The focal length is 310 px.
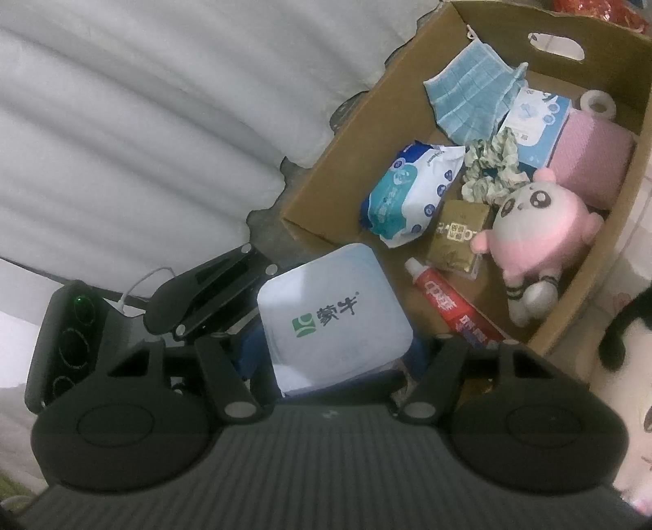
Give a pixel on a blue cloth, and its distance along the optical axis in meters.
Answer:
(473, 98), 0.340 meters

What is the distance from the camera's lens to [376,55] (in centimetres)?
102.9

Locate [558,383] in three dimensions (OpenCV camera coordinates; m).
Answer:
(0.062, 0.035, 0.059)

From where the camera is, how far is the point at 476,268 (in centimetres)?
29.1

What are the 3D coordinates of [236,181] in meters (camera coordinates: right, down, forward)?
(-0.370, -0.294, 1.182)

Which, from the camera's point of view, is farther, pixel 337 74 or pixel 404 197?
pixel 337 74

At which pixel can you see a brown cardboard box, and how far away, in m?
(326,171), 0.387 m

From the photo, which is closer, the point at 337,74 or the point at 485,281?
the point at 485,281

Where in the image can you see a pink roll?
[590, 158]

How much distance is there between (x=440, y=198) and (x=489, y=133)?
0.105 metres

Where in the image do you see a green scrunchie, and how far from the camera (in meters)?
(493, 167), 0.293 meters

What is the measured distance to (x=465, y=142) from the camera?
339mm

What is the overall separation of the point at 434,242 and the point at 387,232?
0.186ft

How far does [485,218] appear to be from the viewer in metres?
0.293

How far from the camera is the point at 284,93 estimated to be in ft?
3.341

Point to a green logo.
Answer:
[304, 325]

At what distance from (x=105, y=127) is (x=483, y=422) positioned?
48.94 inches

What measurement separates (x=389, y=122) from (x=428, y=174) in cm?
10.1

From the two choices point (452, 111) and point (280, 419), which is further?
point (452, 111)

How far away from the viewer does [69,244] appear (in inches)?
35.46

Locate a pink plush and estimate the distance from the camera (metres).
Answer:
(538, 228), 0.207 metres

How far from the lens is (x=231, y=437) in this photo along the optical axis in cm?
5.2

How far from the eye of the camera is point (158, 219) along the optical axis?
1.074 m
